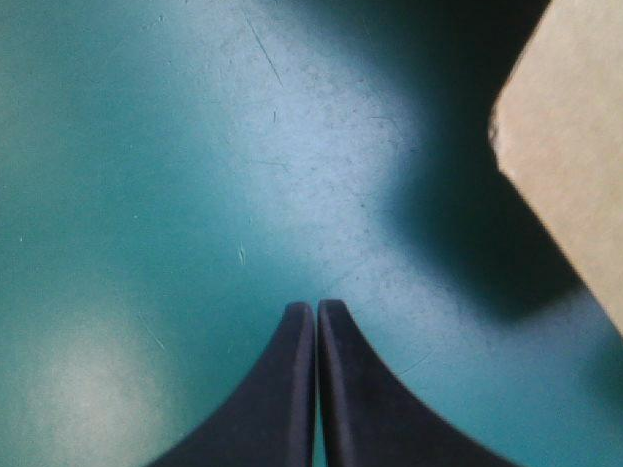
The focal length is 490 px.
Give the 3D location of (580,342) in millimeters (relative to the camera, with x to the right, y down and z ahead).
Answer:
(122, 49, 231)

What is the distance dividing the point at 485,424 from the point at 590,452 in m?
0.048

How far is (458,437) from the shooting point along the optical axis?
0.218ft

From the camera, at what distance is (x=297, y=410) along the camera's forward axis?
0.245ft

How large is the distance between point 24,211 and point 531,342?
0.794 feet

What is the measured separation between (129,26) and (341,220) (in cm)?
14.2

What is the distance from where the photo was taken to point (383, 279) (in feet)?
0.763

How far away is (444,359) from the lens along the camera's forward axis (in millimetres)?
230

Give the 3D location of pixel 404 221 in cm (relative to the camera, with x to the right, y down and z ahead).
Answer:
(4.4, -0.6, 23.5)

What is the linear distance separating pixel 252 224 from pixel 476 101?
125 mm

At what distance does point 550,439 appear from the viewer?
0.744 ft

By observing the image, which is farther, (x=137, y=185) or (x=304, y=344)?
(x=137, y=185)

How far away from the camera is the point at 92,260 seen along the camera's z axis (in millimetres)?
231

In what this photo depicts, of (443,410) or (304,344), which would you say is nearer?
(304,344)

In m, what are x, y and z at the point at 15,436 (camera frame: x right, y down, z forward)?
(-0.130, 0.089, 0.224)

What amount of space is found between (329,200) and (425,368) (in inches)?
3.49

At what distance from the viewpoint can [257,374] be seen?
0.086 metres

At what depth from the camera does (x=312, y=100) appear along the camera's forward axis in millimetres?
240

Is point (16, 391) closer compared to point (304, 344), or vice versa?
point (304, 344)

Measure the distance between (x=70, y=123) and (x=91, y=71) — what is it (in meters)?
0.028

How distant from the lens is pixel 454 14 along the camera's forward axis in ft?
0.803
